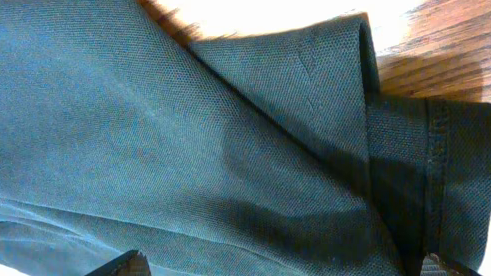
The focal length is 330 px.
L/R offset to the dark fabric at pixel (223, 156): 1 in left
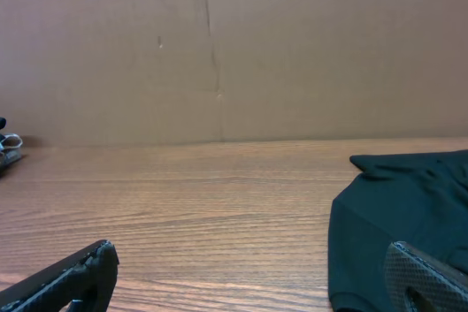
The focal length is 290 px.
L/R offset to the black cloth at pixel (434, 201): 10 in right
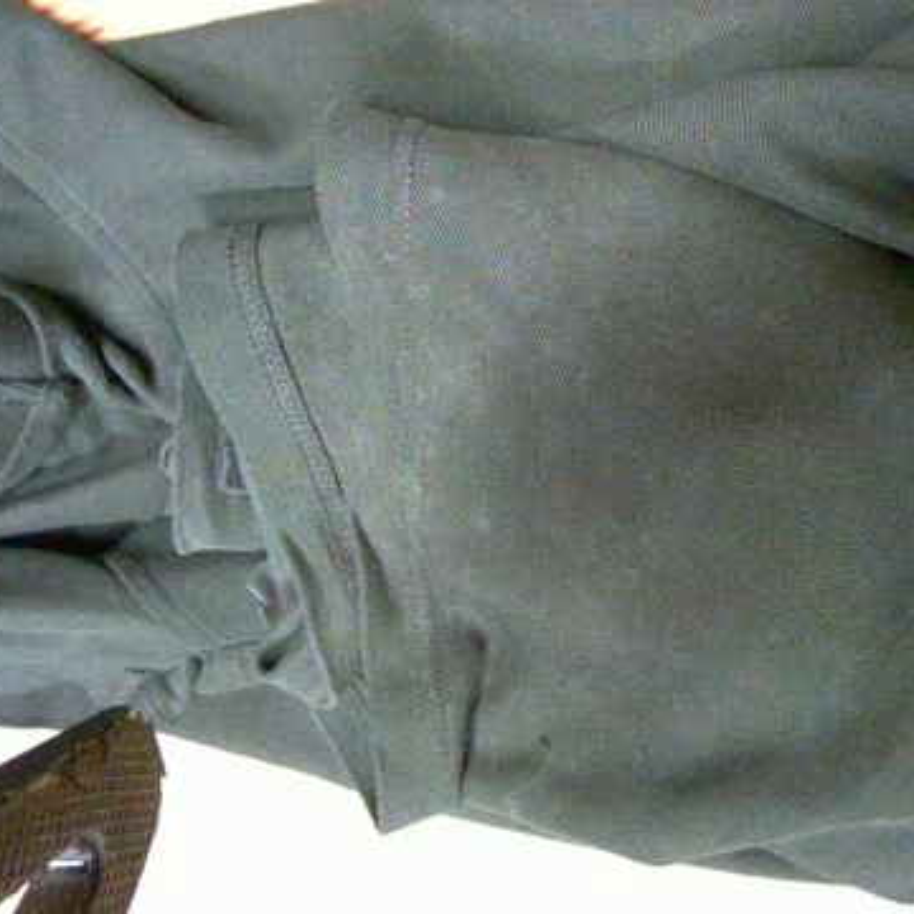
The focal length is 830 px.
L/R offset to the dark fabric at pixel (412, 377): 1 in left
